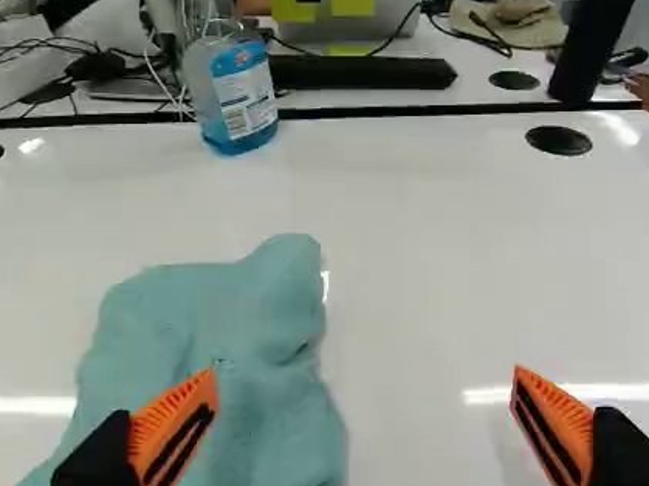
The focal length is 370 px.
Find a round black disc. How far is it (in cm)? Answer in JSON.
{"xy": [556, 140], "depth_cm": 52.7}
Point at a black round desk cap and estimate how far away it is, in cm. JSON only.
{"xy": [511, 81], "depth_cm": 66.9}
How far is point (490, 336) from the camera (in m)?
0.30
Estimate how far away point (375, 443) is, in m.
0.24
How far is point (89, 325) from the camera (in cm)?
30.9
